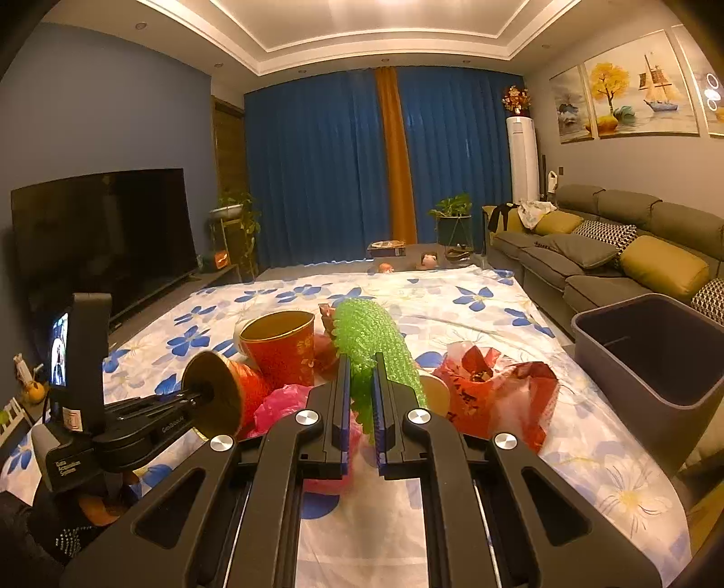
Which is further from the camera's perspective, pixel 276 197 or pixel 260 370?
pixel 276 197

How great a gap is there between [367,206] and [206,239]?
182.6 cm

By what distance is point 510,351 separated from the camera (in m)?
0.324

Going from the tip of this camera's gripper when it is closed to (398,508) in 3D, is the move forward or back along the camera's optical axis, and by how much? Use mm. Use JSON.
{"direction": "forward", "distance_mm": 30}

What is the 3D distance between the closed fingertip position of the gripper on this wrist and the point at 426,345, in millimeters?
256

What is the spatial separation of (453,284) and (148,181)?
1.906m

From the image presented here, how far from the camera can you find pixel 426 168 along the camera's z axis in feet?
9.694

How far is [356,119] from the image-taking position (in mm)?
2826

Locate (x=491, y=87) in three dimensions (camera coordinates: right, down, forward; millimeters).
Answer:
(1645, -2598, 2473)

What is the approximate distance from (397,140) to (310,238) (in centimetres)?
158.5

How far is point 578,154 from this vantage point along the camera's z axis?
1888 millimetres

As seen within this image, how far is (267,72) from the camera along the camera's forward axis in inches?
91.07

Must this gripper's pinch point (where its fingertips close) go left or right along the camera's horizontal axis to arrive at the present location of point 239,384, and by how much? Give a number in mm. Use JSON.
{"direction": "left", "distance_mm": 94}

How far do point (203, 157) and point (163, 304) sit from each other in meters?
1.541

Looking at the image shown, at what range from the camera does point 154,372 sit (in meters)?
0.342

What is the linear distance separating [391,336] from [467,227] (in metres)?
1.322

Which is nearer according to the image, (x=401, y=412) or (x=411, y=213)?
(x=401, y=412)

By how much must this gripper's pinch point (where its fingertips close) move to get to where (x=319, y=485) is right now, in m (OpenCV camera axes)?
(-0.033, 0.113, 0.054)

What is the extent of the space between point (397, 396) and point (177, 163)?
8.245ft

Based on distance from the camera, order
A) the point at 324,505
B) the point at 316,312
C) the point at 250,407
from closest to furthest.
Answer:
1. the point at 324,505
2. the point at 250,407
3. the point at 316,312

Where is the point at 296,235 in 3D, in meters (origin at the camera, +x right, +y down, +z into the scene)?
(-0.784, -0.742, 3.351)

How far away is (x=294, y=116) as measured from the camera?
2856 millimetres

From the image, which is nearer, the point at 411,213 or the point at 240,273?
the point at 240,273

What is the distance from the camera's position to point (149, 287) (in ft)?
4.717

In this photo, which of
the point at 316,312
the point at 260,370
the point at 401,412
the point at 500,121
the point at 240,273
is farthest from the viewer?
the point at 500,121

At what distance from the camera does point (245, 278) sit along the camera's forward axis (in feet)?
8.151

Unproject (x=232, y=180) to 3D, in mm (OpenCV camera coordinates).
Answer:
(-1451, -1323, 2776)
